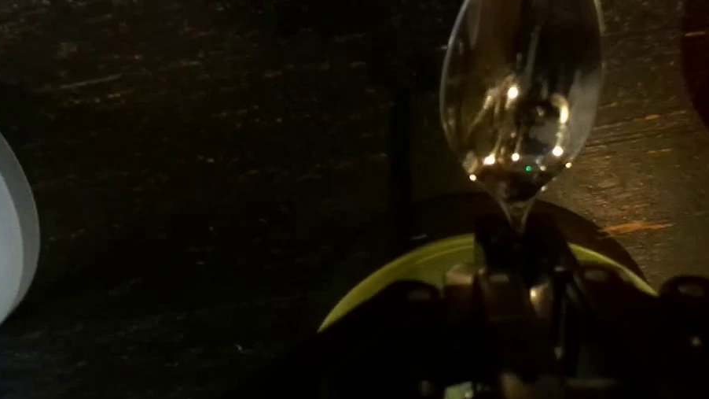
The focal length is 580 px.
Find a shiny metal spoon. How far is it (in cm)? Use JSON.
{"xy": [523, 73], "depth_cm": 15.0}
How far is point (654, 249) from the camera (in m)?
0.265
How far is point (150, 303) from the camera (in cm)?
28.0
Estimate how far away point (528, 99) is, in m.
0.152
